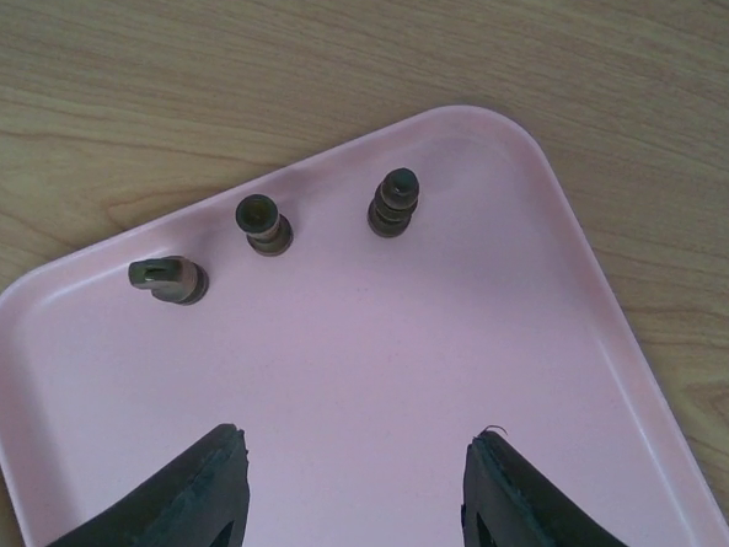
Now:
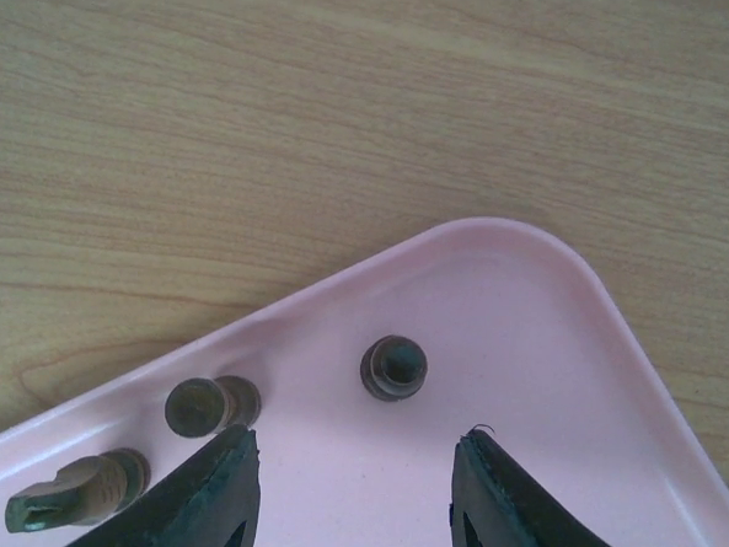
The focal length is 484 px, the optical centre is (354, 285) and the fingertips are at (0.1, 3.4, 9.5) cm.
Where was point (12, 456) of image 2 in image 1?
[107, 261]
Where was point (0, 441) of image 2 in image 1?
[102, 247]
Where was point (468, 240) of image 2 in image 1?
[453, 123]
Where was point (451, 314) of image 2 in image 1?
[437, 178]
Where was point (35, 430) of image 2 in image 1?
[127, 241]
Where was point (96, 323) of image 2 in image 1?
[165, 174]
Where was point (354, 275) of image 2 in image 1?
[366, 142]
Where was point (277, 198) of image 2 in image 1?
[308, 87]
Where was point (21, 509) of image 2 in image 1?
[141, 268]
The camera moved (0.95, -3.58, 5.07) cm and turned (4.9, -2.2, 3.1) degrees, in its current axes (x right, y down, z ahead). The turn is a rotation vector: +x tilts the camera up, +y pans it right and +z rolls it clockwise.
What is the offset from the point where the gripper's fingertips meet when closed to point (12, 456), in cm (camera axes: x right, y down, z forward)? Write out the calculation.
In image 1: (107, 261)
Lens distortion: small
Without the rotation = (107, 261) rotated by (-4.9, 2.2, -3.1) degrees = (130, 315)
Disparity in y = 315 − 456 = -141 px
Pixels from centre = 315 − 285 = 30 px
Depth = (focal length × move down − pixels from centre × move ahead) / disparity = (484 × (-3.58) − 30 × 5.07) / (-141) = (-1732.72 − 152.1) / (-141) = -1884.82 / (-141) = 13.4 cm
Right of the camera = (x − centre x) × depth / focal length = (12 − 354) × 13.4 / 484 = -9.5 cm
Down from the camera = (y − centre y) × depth / focal length = (456 − 285) × 13.4 / 484 = 4.7 cm
From the fingertips = (right, down, depth) − fingertips = (-9.5, 4.7, 13.4) − (0.1, 3.4, 9.5) = (-9.6, 1.3, 3.9) cm
Would the fingertips close on that exact spot? no
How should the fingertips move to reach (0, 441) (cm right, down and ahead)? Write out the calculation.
In image 1: (102, 247)
Lens distortion: small
Without the rotation = (102, 247) rotated by (-4.9, 2.2, -3.1) degrees = (125, 302)
Disparity in y = 302 − 441 = -139 px
Pixels from centre = 302 − 285 = 17 px
Depth = (focal length × move down − pixels from centre × move ahead) / disparity = (484 × (-3.58) − 17 × 5.07) / (-139) = (-1732.72 − 86.19) / (-139) = -1818.91 / (-139) = 13.1 cm
Right of the camera = (x − centre x) × depth / focal length = (0 − 354) × 13.1 / 484 = -9.6 cm
Down from the camera = (y − centre y) × depth / focal length = (441 − 285) × 13.1 / 484 = 4.2 cm
From the fingertips = (right, down, depth) − fingertips = (-9.6, 4.2, 13.1) − (0.1, 3.4, 9.5) = (-9.7, 0.8, 3.6) cm
Would the fingertips close on that exact spot? no
